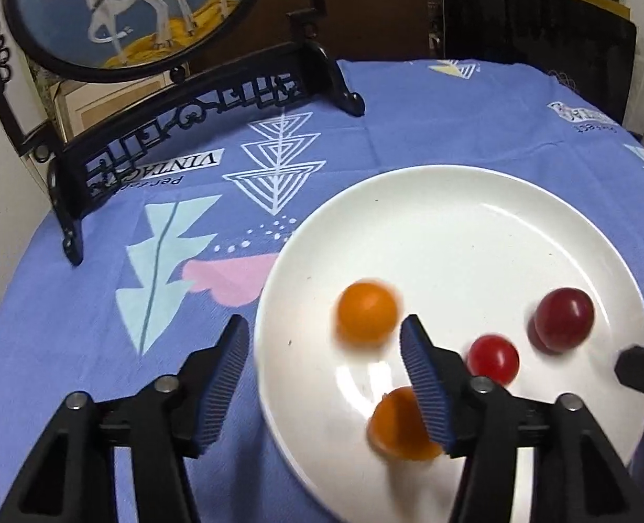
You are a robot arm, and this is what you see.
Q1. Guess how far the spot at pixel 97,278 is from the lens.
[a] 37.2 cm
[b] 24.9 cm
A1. b

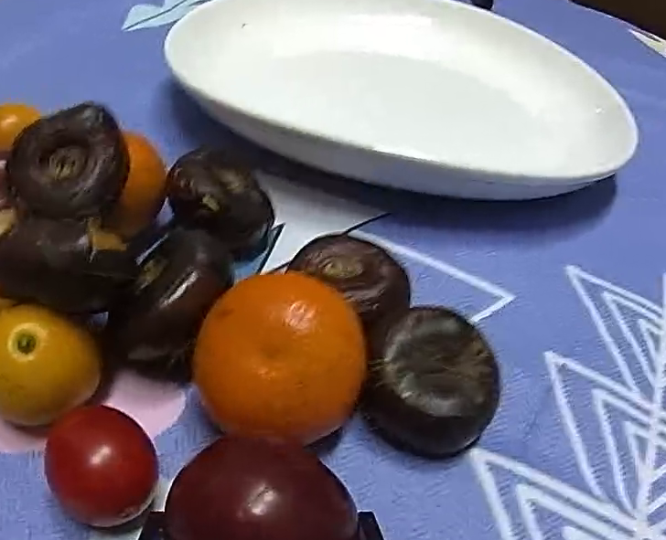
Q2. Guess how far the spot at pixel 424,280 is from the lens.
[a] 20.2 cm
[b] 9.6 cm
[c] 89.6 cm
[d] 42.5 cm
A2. a

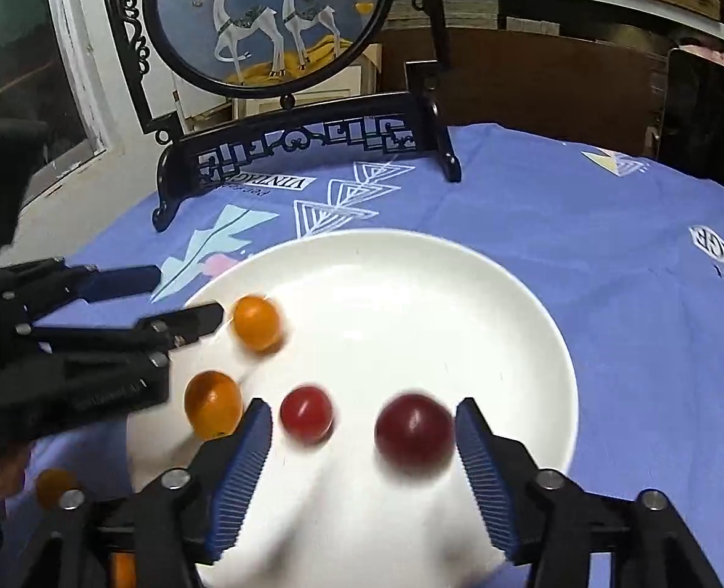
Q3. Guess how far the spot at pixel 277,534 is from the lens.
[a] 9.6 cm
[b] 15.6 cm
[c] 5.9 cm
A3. b

